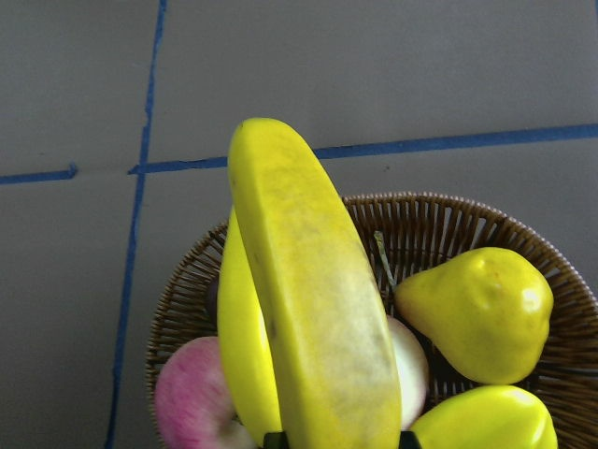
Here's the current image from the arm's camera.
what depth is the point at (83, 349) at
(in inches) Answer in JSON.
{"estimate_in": 16.1}
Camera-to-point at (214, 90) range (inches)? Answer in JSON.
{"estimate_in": 16.5}
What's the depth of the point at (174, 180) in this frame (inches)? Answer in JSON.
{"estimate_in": 16.3}
